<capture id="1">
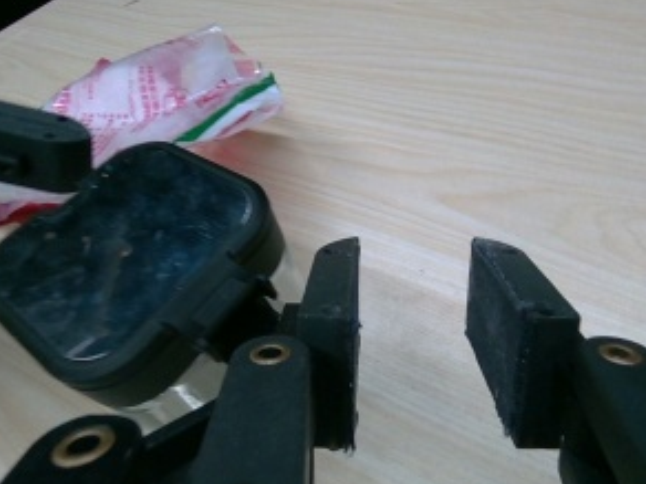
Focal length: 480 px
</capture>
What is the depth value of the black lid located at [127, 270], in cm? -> 14.5
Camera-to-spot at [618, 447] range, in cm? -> 5.3
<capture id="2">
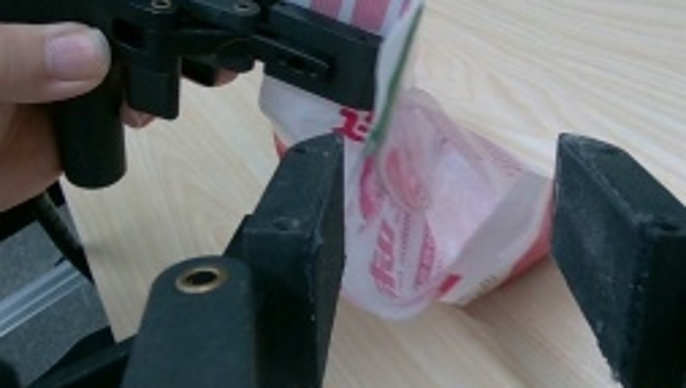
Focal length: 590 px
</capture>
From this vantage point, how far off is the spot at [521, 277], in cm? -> 25.8
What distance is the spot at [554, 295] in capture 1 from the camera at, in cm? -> 7.6
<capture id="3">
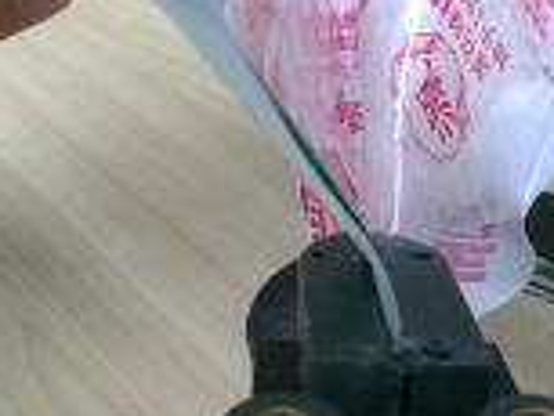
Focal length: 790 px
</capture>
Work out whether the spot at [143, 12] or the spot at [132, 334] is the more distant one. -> spot at [143, 12]
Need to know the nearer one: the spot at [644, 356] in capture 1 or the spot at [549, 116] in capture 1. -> spot at [644, 356] in capture 1
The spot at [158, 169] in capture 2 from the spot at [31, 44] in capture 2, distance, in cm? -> 24.4
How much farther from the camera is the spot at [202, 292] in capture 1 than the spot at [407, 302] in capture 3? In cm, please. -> 4.2
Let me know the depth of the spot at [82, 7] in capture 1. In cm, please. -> 51.1
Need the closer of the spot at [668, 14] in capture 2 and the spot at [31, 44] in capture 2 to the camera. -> spot at [31, 44] in capture 2
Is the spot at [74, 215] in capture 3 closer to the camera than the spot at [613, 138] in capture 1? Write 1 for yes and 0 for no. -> 0
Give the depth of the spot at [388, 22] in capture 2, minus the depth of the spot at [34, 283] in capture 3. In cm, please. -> -13.7
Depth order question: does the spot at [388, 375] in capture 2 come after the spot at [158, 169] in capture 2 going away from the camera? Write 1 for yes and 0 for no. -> 0
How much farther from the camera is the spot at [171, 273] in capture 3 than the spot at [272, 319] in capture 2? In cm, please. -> 21.2
